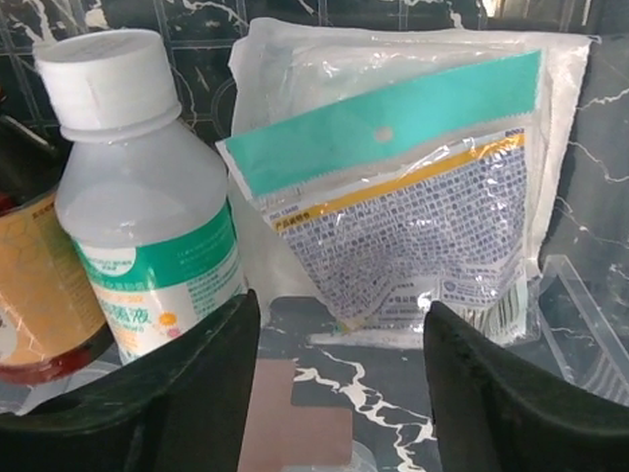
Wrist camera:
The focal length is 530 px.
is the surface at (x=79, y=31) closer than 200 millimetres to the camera yes
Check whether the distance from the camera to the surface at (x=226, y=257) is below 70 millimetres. no
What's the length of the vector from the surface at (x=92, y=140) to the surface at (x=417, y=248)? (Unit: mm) 87 millimetres
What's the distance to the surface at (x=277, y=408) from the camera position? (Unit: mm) 155 millimetres
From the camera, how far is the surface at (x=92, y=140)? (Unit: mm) 128 millimetres
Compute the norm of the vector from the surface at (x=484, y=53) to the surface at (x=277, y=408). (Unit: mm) 114 millimetres
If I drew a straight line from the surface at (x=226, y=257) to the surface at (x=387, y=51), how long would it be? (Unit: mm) 71 millimetres
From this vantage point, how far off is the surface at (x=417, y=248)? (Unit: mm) 145 millimetres
